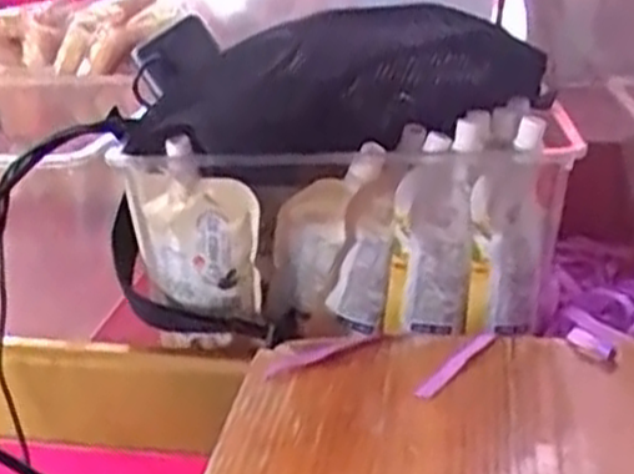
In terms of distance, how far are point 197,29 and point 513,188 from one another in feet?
0.773

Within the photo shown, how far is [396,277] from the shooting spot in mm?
650

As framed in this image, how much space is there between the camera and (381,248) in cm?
64.7

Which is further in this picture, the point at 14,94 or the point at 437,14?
the point at 14,94

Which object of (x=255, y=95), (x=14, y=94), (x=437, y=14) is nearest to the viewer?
(x=255, y=95)

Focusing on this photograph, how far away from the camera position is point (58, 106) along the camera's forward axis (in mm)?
956

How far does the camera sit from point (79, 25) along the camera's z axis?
0.982 m

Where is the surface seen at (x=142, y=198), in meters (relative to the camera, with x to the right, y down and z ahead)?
(-0.114, -0.025, 0.651)

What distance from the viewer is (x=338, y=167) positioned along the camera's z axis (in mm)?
623

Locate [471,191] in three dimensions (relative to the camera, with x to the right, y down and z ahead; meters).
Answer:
(0.097, -0.029, 0.627)

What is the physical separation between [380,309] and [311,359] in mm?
87

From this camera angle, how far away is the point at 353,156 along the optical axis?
0.618m

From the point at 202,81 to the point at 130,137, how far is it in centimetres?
6.6

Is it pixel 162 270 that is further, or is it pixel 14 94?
pixel 14 94

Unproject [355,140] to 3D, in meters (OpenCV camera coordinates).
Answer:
(0.024, -0.061, 0.628)

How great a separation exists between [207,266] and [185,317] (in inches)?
1.48

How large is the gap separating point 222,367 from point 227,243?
80 millimetres

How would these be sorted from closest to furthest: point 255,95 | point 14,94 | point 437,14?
point 255,95
point 437,14
point 14,94

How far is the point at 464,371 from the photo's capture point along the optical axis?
0.531 meters

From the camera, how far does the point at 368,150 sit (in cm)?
62.5

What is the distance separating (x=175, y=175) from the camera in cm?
63.6

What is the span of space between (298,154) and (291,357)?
0.408ft

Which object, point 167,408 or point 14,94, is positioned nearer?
point 167,408
